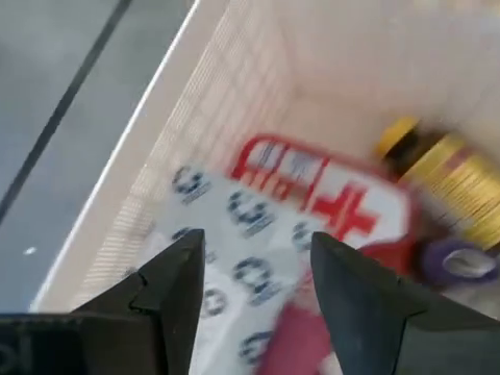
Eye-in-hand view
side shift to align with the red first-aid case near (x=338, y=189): 8 cm to the right
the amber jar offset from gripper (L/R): 18 cm to the right
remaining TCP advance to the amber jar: 16 cm
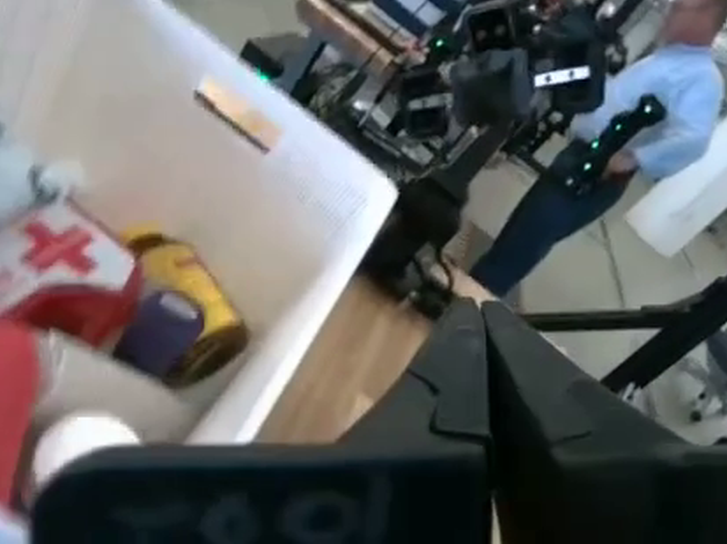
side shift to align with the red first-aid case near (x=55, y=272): 26 cm to the left
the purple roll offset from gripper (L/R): 20 cm to the left
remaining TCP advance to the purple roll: 24 cm
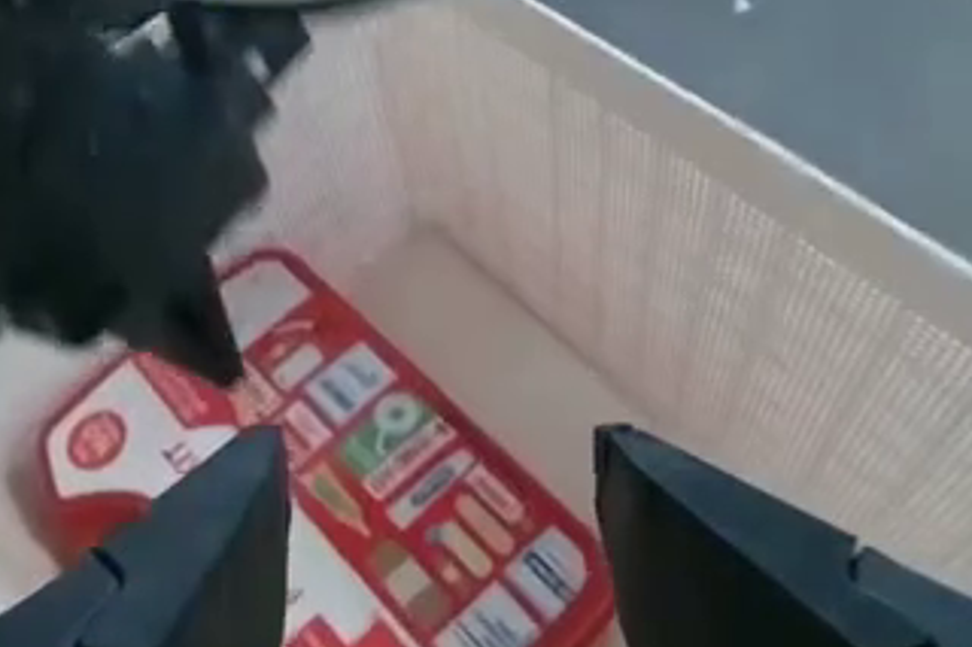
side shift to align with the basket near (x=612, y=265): 10 cm to the right
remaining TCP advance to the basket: 31 cm
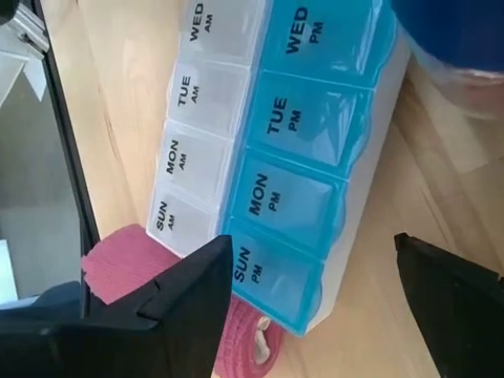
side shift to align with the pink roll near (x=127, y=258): 9 cm to the left
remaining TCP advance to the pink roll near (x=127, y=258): 5 cm
